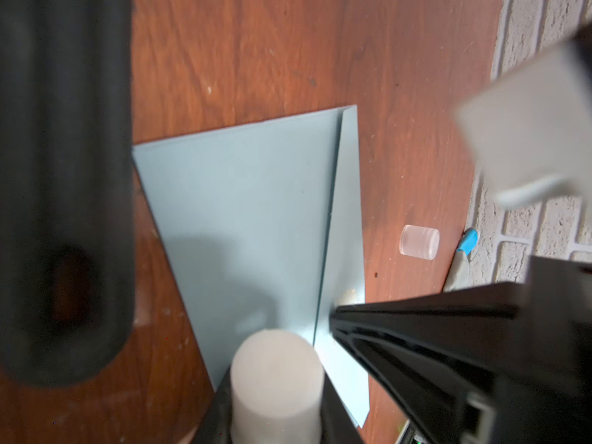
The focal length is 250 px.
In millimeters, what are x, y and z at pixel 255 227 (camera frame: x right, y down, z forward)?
(-16, 2, 95)

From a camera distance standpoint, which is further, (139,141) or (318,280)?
(318,280)

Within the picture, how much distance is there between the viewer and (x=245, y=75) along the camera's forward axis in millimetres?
85

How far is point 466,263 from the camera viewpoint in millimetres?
470

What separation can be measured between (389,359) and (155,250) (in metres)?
0.12

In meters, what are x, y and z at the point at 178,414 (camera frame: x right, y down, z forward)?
(-0.040, 0.061, 0.079)

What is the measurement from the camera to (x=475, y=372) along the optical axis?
86 millimetres

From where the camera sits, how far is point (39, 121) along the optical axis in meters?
0.04

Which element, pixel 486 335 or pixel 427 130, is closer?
pixel 486 335

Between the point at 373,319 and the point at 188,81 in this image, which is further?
the point at 373,319

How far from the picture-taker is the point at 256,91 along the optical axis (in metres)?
0.09

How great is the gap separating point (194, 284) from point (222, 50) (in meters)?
0.07

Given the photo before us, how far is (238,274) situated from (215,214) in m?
0.02

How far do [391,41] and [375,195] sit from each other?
0.09m

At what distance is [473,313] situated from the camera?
0.331 ft

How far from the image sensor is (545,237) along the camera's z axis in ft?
1.61

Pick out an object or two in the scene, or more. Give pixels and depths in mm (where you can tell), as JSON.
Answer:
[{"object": "clear cap", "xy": [419, 240]}, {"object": "white glue stick", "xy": [275, 376], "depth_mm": 60}]

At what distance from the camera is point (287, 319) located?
0.381 feet
